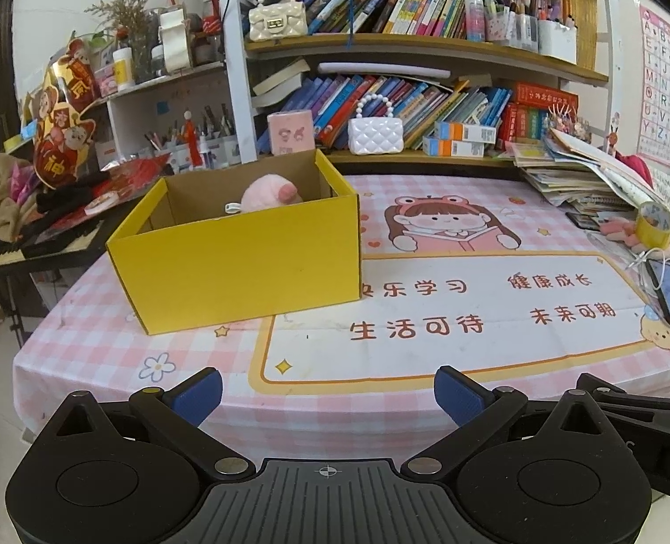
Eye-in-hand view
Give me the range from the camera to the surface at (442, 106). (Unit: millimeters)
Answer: 691
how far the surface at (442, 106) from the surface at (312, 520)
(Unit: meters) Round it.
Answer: 0.82
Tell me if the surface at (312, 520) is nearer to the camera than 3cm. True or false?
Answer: False
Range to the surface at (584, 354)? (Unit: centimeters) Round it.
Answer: 25
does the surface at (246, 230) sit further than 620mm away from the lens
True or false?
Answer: False
